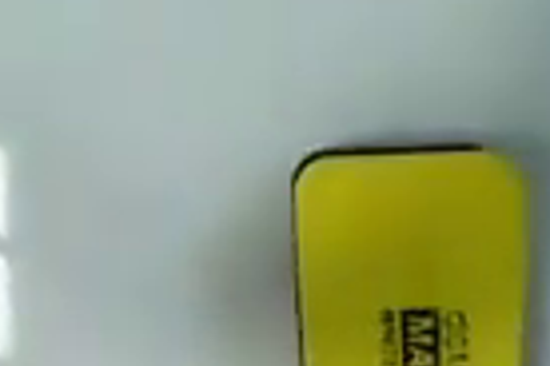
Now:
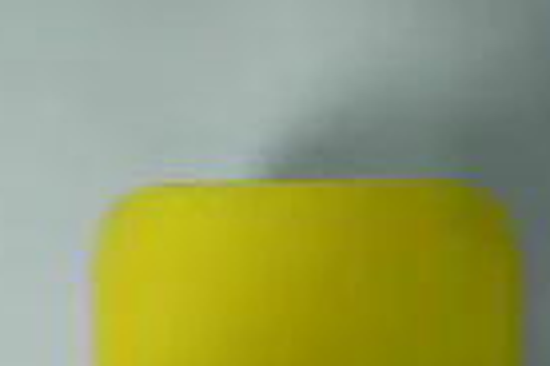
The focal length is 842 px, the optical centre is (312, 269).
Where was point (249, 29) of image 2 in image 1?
out of view
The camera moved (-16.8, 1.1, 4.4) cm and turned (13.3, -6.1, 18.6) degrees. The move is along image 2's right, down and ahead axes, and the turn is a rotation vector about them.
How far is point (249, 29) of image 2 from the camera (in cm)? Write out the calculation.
Match in image 1: out of view, so can't triangulate
Depth by eye ≈ 16.1 cm
